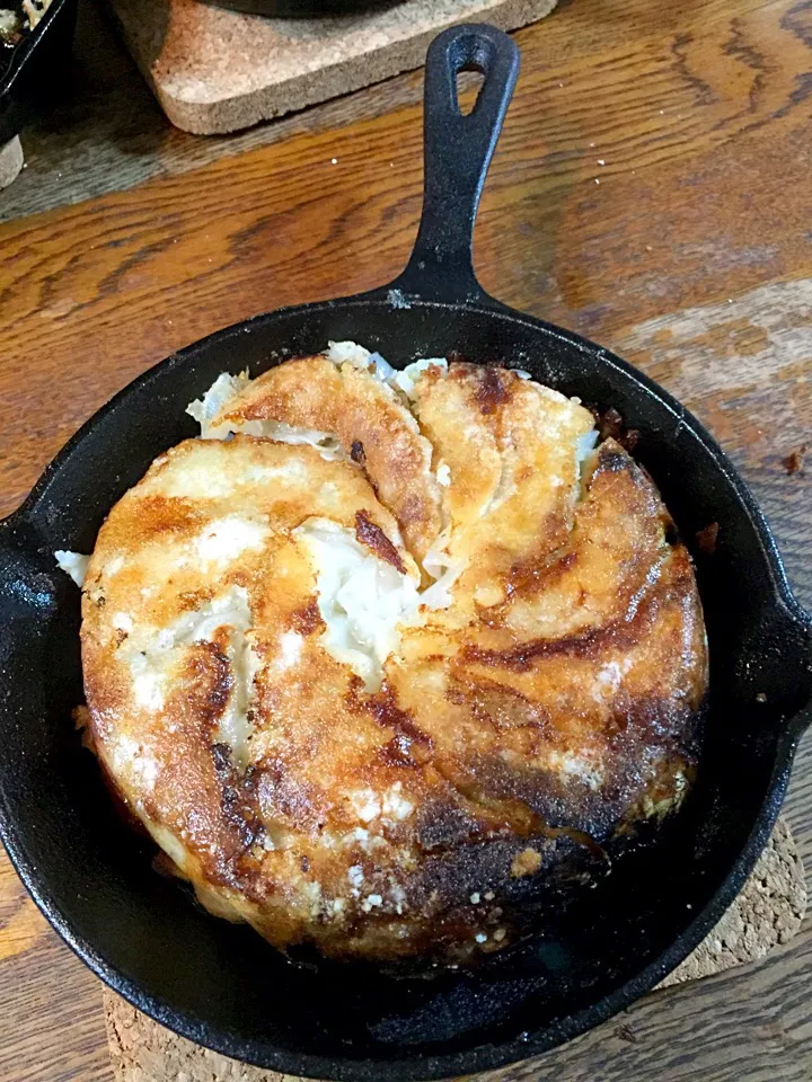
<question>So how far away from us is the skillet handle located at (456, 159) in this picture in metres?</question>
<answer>0.412</answer>
